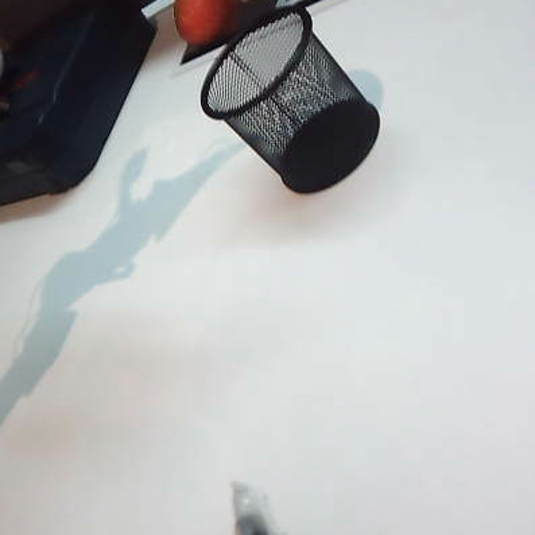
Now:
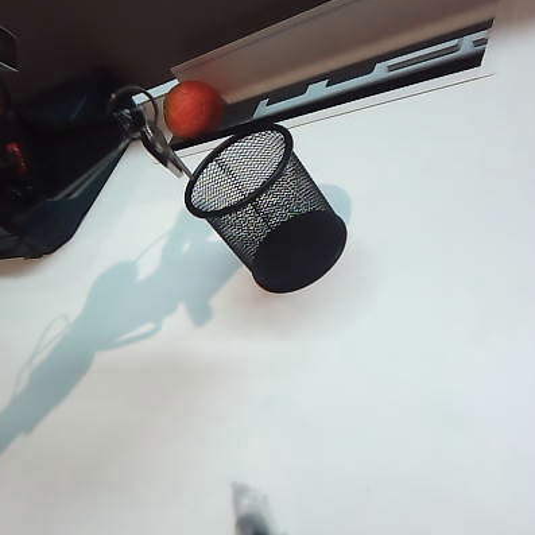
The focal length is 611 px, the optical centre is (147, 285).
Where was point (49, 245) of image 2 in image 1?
[71, 178]
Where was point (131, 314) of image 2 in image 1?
[159, 236]
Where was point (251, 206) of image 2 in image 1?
[271, 101]
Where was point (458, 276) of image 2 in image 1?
[506, 149]
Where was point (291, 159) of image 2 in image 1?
[311, 42]
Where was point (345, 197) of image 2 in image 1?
[376, 81]
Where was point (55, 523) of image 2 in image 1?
[102, 447]
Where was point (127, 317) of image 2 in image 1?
[155, 239]
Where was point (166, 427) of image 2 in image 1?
[202, 344]
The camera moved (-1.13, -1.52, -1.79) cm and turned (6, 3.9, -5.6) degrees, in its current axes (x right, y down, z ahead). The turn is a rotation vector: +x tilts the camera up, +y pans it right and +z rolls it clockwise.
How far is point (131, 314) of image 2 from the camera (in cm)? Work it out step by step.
In image 1: (159, 236)
Lens distortion: small
Without the rotation = (159, 236) rotated by (-6, -3.9, 5.6) degrees = (119, 299)
Shift in y = 299 - 314 = -15 px
Pixels from centre = 299 - 285 = 14 px
Depth = (focal length · move down - pixels from centre · move ahead) / shift = (611 · (-1.52) - 14 · (-1.79)) / (-15) = (-928.72 - (-25.06)) / (-15) = -903.66 / (-15) = 60.2 cm
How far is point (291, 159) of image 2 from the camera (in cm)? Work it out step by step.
In image 1: (311, 42)
Lens distortion: small
Without the rotation = (311, 42) rotated by (-6, -3.9, 5.6) degrees = (281, 131)
Shift in y = 131 - 159 = -28 px
Pixels from centre = 131 - 285 = -154 px
Depth = (focal length · move down - pixels from centre · move ahead) / shift = (611 · (-1.52) - (-154) · (-1.79)) / (-28) = (-928.72 - 275.66) / (-28) = -1204.38 / (-28) = 43.0 cm
